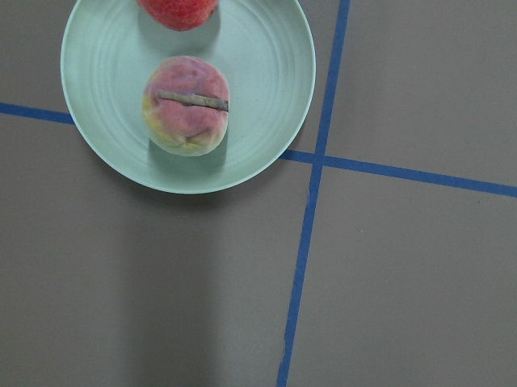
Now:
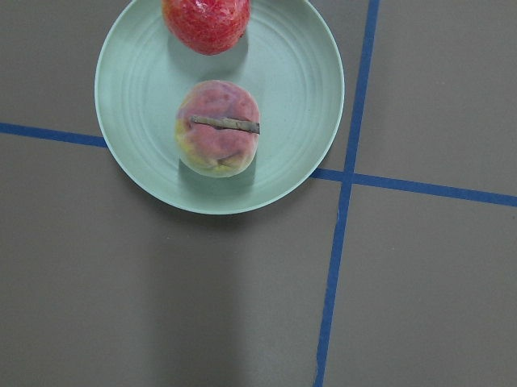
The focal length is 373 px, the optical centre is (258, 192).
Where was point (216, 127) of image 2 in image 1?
[183, 104]
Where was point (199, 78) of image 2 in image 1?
[169, 55]
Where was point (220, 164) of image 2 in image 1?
[188, 141]
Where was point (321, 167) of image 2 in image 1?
[292, 148]
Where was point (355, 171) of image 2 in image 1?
[326, 153]
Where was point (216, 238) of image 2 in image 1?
[185, 218]
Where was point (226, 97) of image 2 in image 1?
[194, 73]
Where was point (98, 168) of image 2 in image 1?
[65, 145]
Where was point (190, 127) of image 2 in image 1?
[157, 103]
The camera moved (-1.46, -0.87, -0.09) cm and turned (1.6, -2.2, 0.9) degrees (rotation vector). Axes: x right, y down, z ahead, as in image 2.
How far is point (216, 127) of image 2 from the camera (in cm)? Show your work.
In image 1: (183, 104)
Lens distortion: small
With the camera's turn undone = (183, 104) rotated by (-1.6, 2.2, -0.9) degrees = (197, 117)
Disparity in x = 197 − 216 = -19 px
Pixels from centre = 197 − 258 = -61 px
Depth = (focal length × move right − pixels from centre × move ahead) ÷ disparity = (373 × (-1.46) − (-61) × (-0.09)) ÷ (-19) = (-544.58 − 5.49) ÷ (-19) = -550.07 ÷ (-19) = 29.0 cm
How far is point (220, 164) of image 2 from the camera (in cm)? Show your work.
In image 1: (188, 141)
Lens distortion: small
With the camera's turn undone = (188, 141) rotated by (-1.6, 2.2, -0.9) degrees = (202, 153)
Disparity in x = 202 − 220 = -18 px
Pixels from centre = 202 − 258 = -56 px
Depth = (focal length × move right − pixels from centre × move ahead) ÷ disparity = (373 × (-1.46) − (-56) × (-0.09)) ÷ (-18) = (-544.58 − 5.04) ÷ (-18) = -549.62 ÷ (-18) = 30.5 cm
